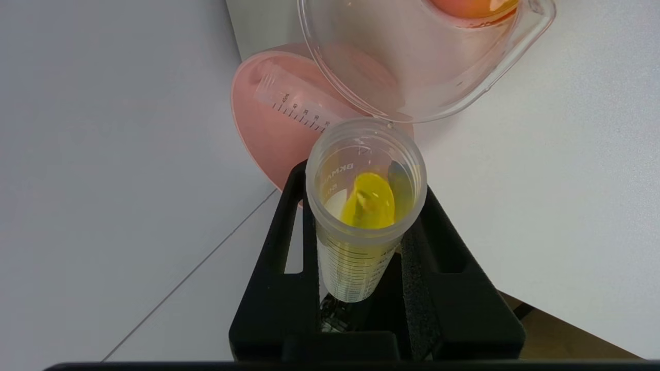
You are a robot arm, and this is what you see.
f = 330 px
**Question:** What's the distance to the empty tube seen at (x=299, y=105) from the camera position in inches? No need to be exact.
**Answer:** Estimated at 10 in.

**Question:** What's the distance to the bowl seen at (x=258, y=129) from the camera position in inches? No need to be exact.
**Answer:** Estimated at 11 in.

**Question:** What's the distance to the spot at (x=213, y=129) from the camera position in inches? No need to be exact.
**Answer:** Estimated at 13 in.

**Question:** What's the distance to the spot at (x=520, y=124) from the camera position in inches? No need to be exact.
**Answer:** Estimated at 9 in.

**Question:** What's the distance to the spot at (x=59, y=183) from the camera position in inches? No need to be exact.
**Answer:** Estimated at 9 in.

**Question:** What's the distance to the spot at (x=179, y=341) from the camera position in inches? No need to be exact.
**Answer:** Estimated at 16 in.

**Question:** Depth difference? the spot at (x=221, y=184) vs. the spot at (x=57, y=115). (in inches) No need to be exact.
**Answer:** The spot at (x=221, y=184) sits 6 in further back.

